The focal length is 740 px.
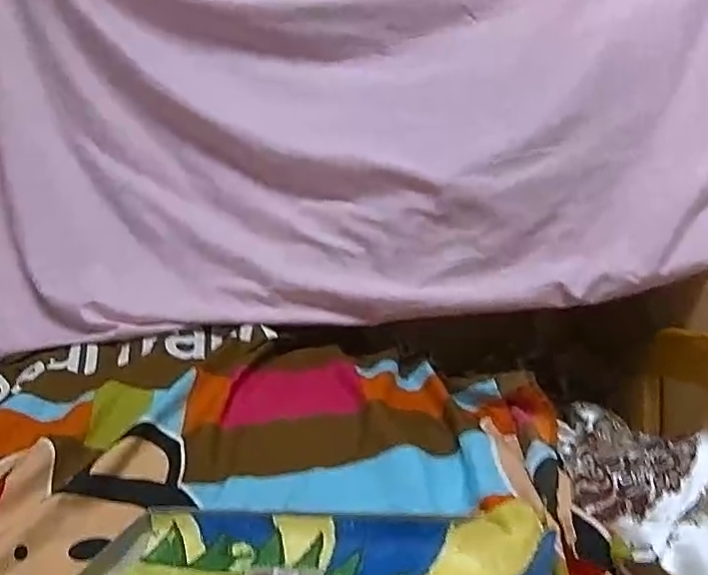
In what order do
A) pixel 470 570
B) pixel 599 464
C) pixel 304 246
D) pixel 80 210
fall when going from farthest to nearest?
1. pixel 80 210
2. pixel 304 246
3. pixel 599 464
4. pixel 470 570

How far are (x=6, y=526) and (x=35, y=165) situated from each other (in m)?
0.613

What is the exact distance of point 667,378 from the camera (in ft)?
2.643

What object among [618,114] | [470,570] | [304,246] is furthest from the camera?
[304,246]

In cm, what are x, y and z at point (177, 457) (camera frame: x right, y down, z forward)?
(-17.4, 16.3, 70.4)

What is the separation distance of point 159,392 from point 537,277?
0.429 metres

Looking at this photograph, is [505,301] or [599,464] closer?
[599,464]

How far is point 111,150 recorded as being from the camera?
3.285ft

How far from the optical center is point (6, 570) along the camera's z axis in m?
0.550

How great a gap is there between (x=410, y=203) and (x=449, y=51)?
0.201 metres

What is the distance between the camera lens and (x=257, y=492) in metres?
0.666

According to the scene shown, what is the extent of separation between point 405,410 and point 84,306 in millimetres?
425

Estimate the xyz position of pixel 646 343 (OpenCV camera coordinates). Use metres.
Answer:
(0.349, 0.060, 0.844)

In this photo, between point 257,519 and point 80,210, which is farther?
point 80,210

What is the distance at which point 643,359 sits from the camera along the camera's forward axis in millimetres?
857

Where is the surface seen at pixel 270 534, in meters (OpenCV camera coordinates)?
(-0.073, 0.209, 0.609)

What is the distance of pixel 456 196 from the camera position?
32.36 inches

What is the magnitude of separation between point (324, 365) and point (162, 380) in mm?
177

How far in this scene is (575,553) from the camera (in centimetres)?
52.2

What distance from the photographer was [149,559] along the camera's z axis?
0.603m

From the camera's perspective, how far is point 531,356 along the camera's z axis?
101.7cm

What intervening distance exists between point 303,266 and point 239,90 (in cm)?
26.3

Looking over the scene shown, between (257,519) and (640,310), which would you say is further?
(640,310)
